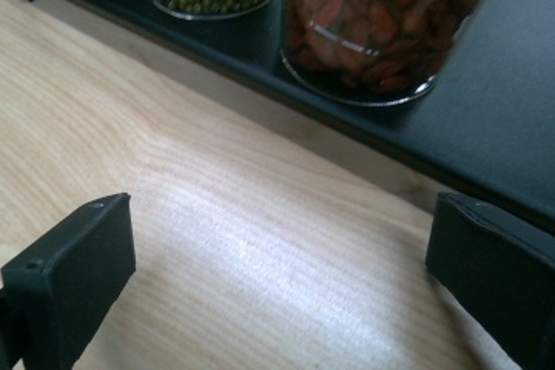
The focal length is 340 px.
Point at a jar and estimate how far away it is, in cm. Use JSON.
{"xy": [367, 48], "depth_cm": 10.3}
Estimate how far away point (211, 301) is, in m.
0.098
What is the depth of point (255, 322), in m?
0.094
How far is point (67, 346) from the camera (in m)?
0.060
